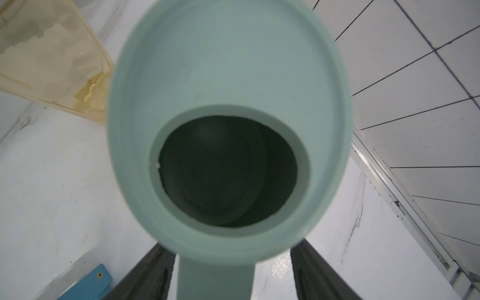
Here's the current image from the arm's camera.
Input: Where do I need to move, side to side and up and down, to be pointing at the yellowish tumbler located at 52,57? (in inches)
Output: Approximately 4.7 in left and 3.5 in up.
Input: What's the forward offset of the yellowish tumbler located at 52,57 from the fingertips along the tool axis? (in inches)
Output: The yellowish tumbler located at 52,57 is 2.3 in ahead.
